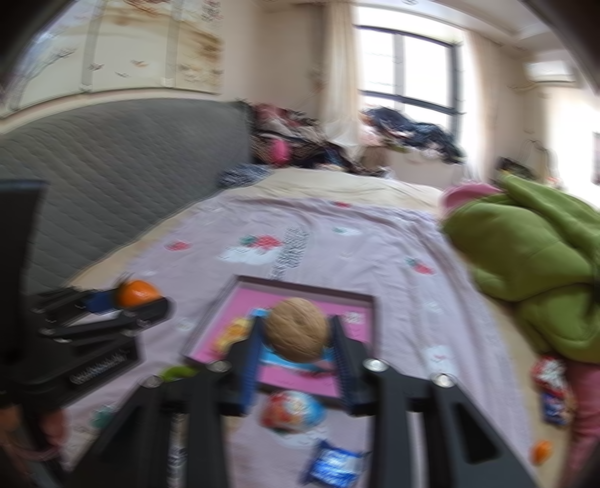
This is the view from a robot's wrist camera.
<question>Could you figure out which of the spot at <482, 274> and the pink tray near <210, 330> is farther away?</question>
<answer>the spot at <482, 274></answer>
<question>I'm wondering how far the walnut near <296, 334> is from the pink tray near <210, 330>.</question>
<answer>~351 mm</answer>
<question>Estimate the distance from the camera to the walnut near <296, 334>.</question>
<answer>~98 mm</answer>
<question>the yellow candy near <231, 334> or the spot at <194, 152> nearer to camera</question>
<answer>the yellow candy near <231, 334></answer>
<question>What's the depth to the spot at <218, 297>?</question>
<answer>~444 mm</answer>
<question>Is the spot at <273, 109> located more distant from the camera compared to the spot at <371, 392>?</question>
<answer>yes</answer>
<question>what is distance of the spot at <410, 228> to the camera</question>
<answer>~735 mm</answer>
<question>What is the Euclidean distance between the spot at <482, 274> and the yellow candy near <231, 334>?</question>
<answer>~640 mm</answer>
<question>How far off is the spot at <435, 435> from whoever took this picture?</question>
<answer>~44 mm</answer>
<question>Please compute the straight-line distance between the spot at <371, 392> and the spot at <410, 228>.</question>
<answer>~784 mm</answer>
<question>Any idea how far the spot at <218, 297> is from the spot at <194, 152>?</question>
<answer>~973 mm</answer>
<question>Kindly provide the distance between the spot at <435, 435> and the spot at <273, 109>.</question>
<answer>~2220 mm</answer>
